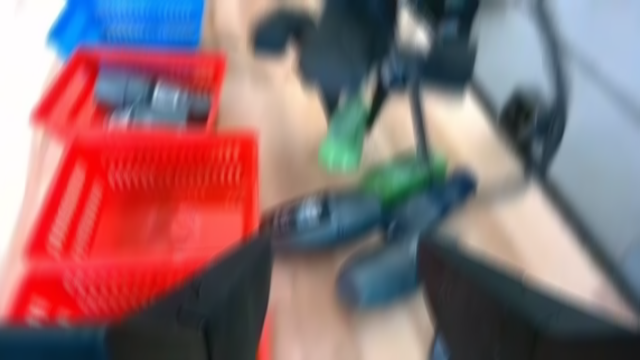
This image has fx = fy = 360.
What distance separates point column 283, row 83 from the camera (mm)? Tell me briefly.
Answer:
Somewhere near 510 mm.
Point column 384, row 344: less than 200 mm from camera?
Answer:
no
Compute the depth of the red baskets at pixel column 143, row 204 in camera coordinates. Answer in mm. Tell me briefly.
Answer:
It's 347 mm away.
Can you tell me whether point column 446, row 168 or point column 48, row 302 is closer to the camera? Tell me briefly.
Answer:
Point column 48, row 302, by the look of it.
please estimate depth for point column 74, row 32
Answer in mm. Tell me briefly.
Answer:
The camera is 419 mm from point column 74, row 32.
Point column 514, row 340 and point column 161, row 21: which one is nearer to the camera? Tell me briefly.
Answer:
Point column 514, row 340 is closer.
